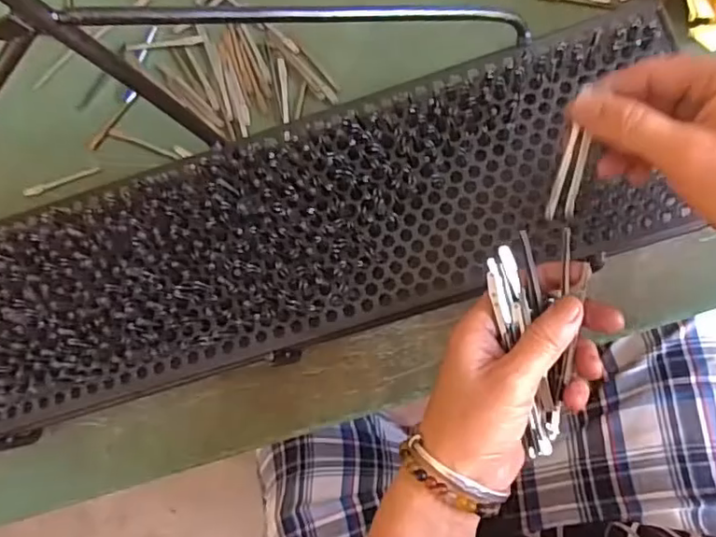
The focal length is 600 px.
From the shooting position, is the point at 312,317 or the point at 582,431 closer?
the point at 312,317

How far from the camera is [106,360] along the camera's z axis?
405mm

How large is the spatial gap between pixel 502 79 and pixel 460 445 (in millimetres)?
221

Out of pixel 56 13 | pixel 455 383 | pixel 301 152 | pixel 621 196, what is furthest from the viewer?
pixel 301 152

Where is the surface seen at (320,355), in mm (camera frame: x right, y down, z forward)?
(-26, 65, 454)

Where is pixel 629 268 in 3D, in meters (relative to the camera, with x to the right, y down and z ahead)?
(0.193, 0.000, 0.405)

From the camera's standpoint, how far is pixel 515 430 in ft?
0.95

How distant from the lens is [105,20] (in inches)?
10.79

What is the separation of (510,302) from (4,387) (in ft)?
1.08

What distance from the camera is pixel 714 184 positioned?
0.24 metres

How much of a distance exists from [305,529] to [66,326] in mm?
246

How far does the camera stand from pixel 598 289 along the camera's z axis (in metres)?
0.41

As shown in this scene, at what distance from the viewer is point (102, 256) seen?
40.5 centimetres

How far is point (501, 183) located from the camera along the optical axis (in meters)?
0.36

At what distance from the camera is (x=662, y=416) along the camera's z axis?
424 millimetres

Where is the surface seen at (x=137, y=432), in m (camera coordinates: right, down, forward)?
(-0.164, 0.124, 0.477)

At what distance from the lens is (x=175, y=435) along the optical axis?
470mm

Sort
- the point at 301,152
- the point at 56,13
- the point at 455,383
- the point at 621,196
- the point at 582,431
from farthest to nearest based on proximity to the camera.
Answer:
the point at 582,431, the point at 301,152, the point at 621,196, the point at 455,383, the point at 56,13

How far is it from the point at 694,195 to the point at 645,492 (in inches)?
10.11

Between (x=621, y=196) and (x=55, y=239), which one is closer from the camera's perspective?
(x=621, y=196)

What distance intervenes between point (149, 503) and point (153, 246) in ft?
2.97

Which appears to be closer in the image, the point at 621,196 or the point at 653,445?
the point at 621,196

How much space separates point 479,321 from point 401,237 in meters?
0.08
